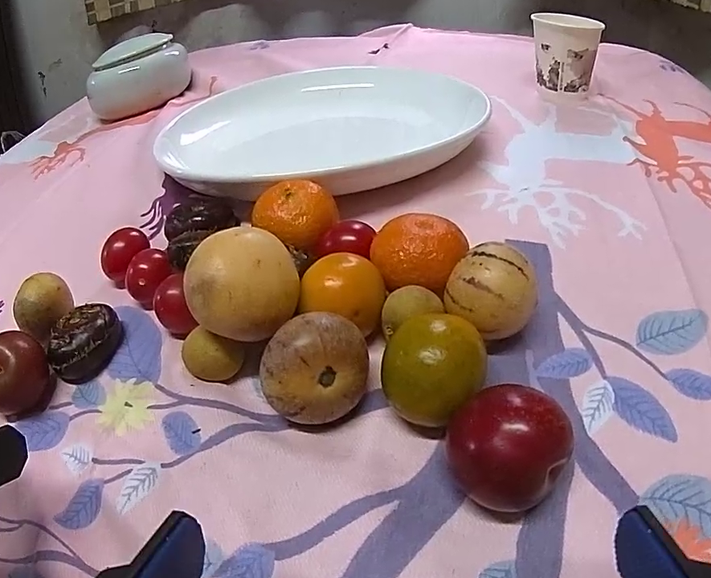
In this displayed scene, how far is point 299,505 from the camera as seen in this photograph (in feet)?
0.510

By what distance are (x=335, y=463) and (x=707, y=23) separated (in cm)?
123.8

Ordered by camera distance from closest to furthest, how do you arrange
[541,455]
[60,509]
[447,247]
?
[541,455], [60,509], [447,247]

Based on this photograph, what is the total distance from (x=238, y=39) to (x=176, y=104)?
748 millimetres

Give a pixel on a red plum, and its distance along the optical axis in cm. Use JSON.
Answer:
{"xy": [512, 447], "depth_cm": 13.2}

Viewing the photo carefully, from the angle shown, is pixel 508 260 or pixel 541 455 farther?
pixel 508 260

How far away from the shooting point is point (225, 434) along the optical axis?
18.0cm

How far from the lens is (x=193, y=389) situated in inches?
7.90

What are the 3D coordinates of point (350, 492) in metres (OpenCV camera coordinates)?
(-0.003, 0.068, 0.158)

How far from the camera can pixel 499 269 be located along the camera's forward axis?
0.185m

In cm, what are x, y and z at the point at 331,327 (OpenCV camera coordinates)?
(-0.8, 1.3, 17.3)

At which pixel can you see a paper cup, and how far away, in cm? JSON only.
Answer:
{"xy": [566, 55], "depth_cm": 40.6}

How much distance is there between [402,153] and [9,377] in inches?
9.20

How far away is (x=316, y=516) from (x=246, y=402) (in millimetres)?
60

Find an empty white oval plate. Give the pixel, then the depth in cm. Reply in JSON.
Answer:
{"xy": [466, 100], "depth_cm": 38.2}

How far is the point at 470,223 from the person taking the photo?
0.906 feet

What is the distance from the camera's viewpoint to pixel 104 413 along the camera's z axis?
19.7 centimetres

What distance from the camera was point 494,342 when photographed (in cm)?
20.7

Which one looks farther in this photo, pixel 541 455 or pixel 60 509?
pixel 60 509

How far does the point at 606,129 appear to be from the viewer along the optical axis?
368 millimetres
